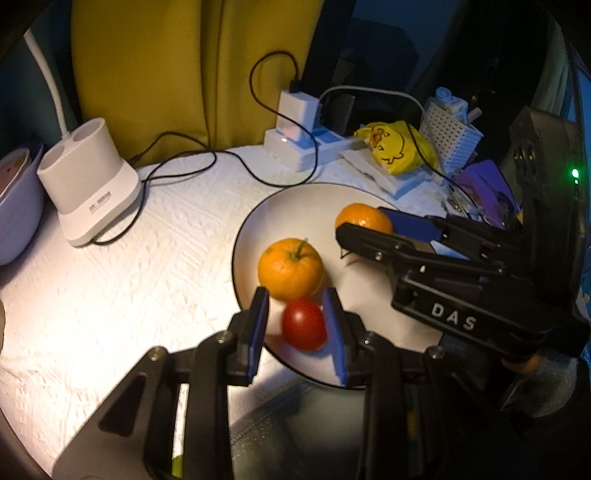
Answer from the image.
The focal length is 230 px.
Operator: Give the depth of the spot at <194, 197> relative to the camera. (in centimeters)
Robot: Around 21.0 cm
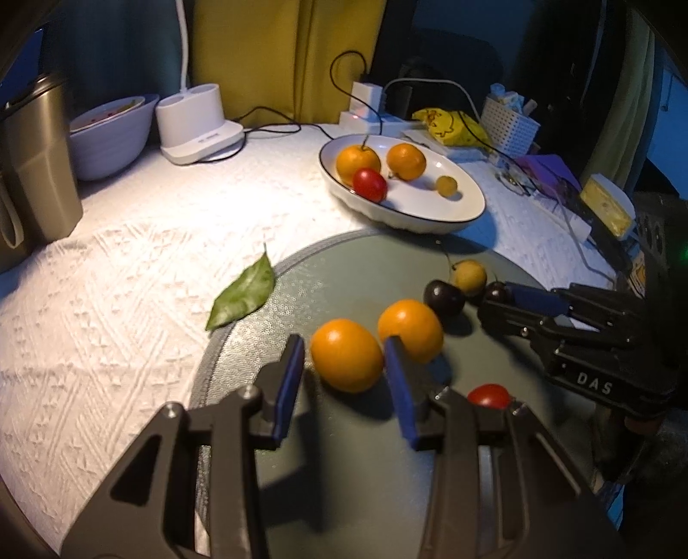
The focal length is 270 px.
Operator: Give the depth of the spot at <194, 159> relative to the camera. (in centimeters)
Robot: Around 24.9 cm
